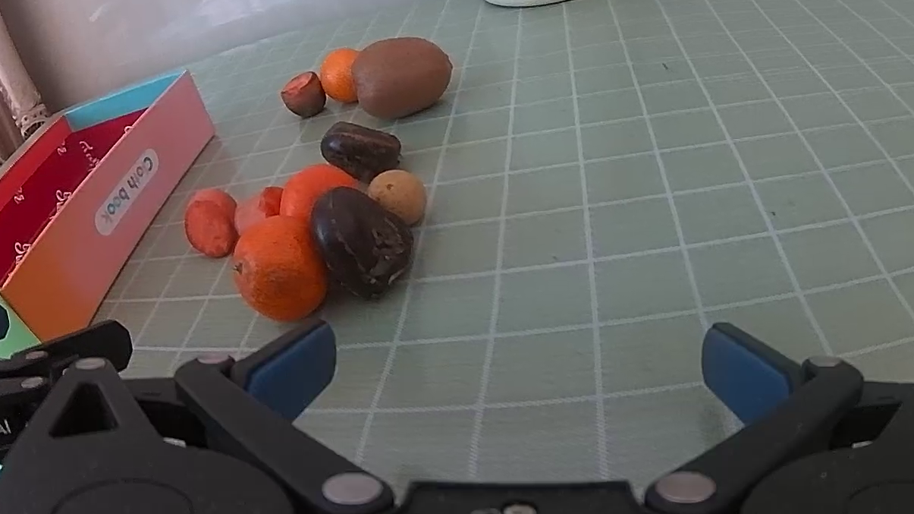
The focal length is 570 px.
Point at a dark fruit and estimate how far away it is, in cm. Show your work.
Location: (363, 244)
Endpoints: (312, 212), (401, 276)
Apparent size = √((401 - 312)² + (276 - 212)²) = 110 px
Actual size ≈ 4.3 cm
Depth = focal length · actual size / apparent size = 570 · 4.3 / 110 = 22.3 cm
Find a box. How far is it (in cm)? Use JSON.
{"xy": [51, 230], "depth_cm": 22.4}
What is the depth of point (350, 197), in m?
0.215
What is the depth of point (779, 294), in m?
0.183
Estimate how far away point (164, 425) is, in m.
0.073
